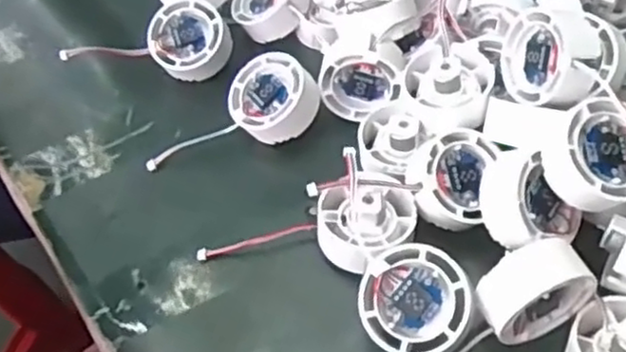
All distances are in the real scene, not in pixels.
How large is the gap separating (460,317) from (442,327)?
0.010 m

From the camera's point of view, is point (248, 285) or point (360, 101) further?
point (360, 101)

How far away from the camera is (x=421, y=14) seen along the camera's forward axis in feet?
1.515

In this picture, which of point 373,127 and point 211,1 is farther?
point 211,1

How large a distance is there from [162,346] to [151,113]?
0.175 m

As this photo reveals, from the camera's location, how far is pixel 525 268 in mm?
333

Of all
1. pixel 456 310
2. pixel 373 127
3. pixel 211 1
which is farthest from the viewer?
pixel 211 1

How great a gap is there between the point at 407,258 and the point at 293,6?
22.5 cm

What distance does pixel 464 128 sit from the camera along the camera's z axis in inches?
16.05

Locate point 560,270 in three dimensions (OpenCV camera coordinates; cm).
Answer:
(11.5, 4.4, 33.1)

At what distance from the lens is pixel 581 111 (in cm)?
35.5

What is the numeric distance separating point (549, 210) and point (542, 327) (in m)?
0.060

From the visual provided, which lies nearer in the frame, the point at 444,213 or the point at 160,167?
the point at 444,213

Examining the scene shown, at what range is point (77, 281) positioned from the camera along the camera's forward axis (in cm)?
39.6

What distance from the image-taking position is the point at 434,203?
388mm

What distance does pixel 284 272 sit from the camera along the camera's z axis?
402 mm

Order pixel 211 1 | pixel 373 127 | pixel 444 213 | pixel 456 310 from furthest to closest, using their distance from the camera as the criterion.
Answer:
pixel 211 1, pixel 373 127, pixel 444 213, pixel 456 310

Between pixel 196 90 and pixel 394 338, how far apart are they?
24.3 centimetres

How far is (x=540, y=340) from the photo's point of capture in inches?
14.24

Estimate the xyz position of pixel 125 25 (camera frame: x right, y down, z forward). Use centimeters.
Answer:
(-14.7, -11.9, 55.5)

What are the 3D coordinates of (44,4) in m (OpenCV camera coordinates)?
(-0.220, -0.141, 0.577)

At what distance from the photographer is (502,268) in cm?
33.9

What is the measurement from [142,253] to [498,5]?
277 millimetres
